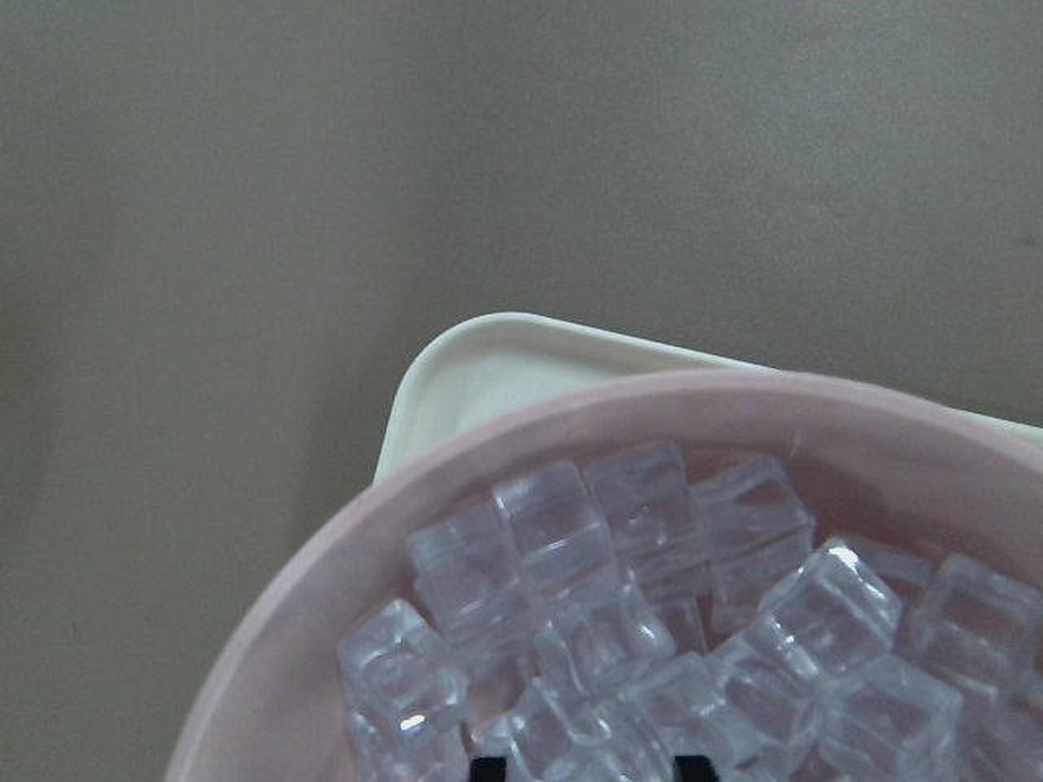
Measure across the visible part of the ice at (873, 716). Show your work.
Real size ≈ 2.7 cm
Endpoints: (821, 714), (956, 721)
Size in pixels = √((956 - 821)² + (721 - 714)²) = 135 px
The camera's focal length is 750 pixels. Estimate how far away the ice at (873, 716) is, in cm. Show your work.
Depth = focal length · real size / size in pixels = 750 · 2.7 / 135 = 15.0 cm
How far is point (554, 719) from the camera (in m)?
0.168
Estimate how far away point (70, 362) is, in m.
0.247
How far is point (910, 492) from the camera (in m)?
0.156
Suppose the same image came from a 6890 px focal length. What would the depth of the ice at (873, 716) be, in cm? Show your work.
Depth = focal length · real size / size in pixels = 6890 · 2.7 / 135 = 137.8 cm
